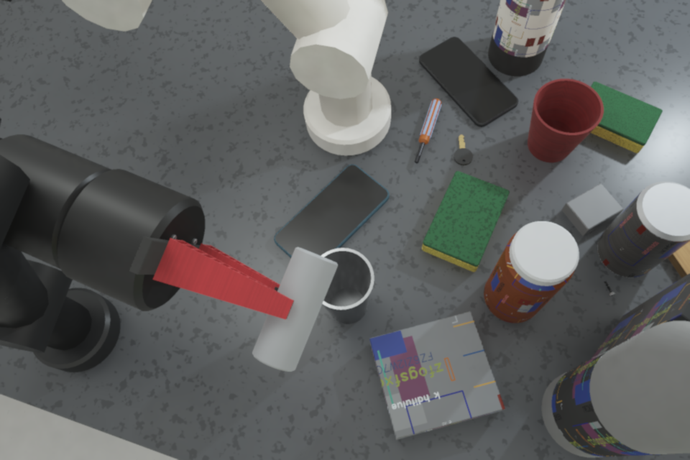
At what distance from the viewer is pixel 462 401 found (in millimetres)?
583

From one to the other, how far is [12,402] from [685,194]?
1445 millimetres

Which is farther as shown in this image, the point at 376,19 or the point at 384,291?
the point at 384,291

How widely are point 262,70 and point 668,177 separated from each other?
0.56 metres

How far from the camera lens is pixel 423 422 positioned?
0.58m

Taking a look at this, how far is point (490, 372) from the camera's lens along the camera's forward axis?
59.3 centimetres

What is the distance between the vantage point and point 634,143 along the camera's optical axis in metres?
0.70

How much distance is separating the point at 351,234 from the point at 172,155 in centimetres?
27.6

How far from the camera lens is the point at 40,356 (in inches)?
24.68

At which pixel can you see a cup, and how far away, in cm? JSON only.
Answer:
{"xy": [563, 115], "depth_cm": 71.1}

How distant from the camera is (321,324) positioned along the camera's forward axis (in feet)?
2.15

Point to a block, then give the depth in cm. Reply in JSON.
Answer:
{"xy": [591, 209], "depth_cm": 66.6}

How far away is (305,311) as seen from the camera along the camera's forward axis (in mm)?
337

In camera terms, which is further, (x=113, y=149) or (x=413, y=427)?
(x=113, y=149)

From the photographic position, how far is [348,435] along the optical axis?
1.985ft

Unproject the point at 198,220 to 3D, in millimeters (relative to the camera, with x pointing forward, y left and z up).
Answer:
(372, 98, 6)

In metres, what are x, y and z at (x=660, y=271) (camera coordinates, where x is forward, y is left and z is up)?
(0.653, -0.369, -0.048)

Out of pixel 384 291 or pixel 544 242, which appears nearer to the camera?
pixel 544 242

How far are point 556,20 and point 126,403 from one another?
2.262ft
